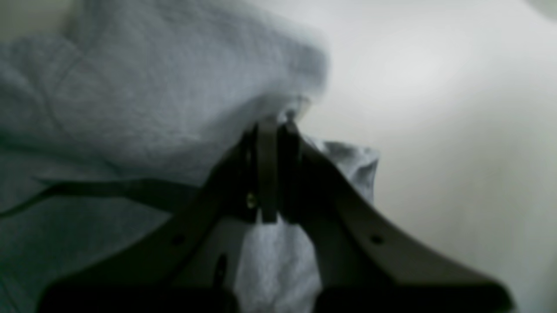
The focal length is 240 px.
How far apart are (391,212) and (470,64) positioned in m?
0.168

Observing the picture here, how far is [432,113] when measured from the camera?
0.755 ft

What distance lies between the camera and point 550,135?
27.4 cm

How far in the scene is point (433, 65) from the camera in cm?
22.5

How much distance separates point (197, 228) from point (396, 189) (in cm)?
21.4

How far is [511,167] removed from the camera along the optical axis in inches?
10.36

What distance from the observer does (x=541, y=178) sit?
27.7 centimetres

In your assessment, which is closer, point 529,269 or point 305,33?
point 305,33

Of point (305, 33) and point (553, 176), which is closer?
point (305, 33)

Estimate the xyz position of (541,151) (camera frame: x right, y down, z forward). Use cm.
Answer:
(30.5, -0.6, 27.2)

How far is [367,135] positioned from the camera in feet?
0.702

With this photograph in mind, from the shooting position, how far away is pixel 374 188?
0.718ft

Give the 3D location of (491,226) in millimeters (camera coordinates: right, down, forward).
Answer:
(238, 78, 265)

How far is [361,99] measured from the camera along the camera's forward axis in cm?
20.9

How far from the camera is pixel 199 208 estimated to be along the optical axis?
6.9 centimetres

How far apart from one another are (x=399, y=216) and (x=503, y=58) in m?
0.199

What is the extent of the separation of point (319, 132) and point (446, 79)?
14.3 centimetres

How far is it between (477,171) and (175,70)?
30.2 centimetres

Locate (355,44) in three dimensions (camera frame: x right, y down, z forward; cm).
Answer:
(6.5, -9.6, 20.2)

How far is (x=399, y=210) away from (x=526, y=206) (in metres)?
0.179

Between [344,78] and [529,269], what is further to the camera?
[529,269]
